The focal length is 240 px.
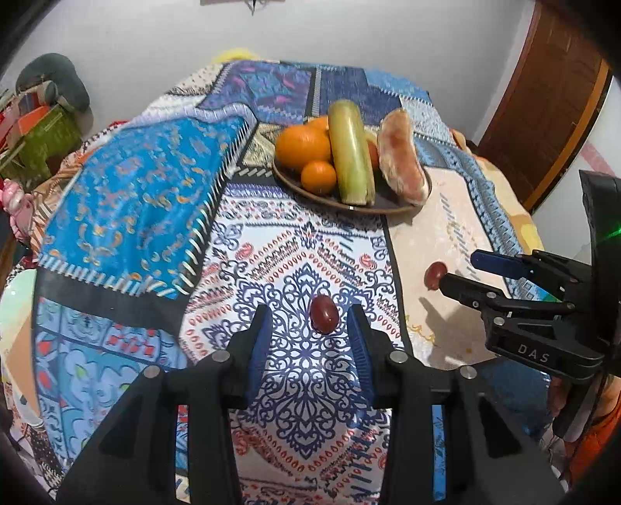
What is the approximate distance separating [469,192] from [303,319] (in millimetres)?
314

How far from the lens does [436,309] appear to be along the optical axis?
0.186 meters

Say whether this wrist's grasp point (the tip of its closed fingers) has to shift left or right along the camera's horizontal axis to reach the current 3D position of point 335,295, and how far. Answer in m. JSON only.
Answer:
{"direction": "right", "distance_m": 0.020}

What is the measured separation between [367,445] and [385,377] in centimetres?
9.6

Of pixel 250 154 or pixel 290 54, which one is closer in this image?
pixel 250 154

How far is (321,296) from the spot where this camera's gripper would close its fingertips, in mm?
44

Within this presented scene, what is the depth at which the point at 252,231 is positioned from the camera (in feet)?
0.685

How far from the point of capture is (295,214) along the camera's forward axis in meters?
0.222

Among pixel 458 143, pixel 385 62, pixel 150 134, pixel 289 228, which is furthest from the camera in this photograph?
pixel 385 62

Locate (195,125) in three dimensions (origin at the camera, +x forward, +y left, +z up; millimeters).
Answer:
(265, 159, 170)

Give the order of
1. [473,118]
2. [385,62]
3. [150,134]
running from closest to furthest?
[150,134], [385,62], [473,118]

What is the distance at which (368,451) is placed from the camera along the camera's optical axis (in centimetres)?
11.1

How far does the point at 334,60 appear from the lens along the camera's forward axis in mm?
1022

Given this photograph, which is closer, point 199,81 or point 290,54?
point 199,81

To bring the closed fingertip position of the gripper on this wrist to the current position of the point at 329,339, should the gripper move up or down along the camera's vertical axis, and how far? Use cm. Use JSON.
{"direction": "down", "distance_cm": 2.9}

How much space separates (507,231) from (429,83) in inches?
61.34

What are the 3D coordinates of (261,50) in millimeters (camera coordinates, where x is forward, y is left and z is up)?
(885, 255, 1026)

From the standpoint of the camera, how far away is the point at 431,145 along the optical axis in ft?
1.269

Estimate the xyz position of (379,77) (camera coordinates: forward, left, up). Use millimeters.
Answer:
(488, -180, 456)

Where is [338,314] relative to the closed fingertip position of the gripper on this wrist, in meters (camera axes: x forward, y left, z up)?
(0.039, -0.020, -0.012)

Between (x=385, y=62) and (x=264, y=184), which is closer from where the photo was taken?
(x=264, y=184)

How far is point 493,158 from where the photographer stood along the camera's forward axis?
157.4 centimetres

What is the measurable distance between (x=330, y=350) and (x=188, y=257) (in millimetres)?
129

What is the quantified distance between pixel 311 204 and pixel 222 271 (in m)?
0.109

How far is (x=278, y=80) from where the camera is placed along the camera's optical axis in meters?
0.406

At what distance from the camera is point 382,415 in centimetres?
12.7

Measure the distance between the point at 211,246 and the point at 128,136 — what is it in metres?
0.237
